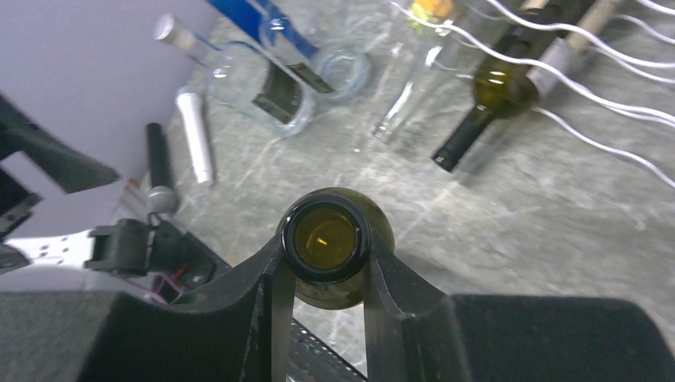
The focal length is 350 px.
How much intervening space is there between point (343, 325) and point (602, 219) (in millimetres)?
315

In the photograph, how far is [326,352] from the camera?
1.470 ft

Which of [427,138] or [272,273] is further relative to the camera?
[427,138]

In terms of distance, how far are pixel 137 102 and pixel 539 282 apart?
828 millimetres

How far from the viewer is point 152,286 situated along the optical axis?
65.6cm

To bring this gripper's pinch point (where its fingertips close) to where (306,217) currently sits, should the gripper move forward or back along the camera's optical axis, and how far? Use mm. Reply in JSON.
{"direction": "back", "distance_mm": 29}

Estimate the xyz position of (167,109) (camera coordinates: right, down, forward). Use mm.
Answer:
(-419, -190, 816)

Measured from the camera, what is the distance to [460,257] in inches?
15.49

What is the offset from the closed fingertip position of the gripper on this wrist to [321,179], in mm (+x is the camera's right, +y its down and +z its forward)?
(-28, -34, 376)

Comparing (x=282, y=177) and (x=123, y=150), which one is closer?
(x=282, y=177)

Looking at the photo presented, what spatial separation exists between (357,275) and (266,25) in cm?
40.3

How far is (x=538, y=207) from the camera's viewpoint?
14.36 inches

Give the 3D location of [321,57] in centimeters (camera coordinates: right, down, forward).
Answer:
(-3.7, -22.4, 58.6)

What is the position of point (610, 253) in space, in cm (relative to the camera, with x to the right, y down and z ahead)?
(25.3, 6.1, 32.4)

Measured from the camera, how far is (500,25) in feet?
1.34

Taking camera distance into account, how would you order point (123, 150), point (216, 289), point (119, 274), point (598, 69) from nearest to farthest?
point (216, 289) → point (598, 69) → point (119, 274) → point (123, 150)

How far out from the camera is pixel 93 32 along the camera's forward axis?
2.169 ft

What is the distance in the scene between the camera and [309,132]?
56.0 cm

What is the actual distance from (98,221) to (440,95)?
808mm

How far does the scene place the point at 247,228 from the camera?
580mm

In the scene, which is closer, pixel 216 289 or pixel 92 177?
pixel 216 289

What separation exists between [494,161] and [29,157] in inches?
18.10

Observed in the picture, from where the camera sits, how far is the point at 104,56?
2.255 ft

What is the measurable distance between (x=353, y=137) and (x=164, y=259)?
1.257 feet

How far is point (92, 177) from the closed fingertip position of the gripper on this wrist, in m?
0.27

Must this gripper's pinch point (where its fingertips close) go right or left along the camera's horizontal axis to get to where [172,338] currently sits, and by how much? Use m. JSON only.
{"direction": "left", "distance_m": 0.017}

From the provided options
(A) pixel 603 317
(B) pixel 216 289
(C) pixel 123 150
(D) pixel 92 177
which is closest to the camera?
(A) pixel 603 317
